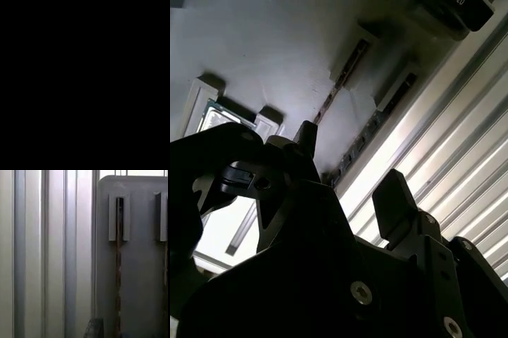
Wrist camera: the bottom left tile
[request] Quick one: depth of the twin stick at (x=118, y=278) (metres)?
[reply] The camera is 0.215 m from the twin stick at (x=118, y=278).
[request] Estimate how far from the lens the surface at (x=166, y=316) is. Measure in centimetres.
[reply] Close to 21.5 cm.
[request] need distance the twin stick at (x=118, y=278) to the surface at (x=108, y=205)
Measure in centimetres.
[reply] Best guess: 5.6 cm.
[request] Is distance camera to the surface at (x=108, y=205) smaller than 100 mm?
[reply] no
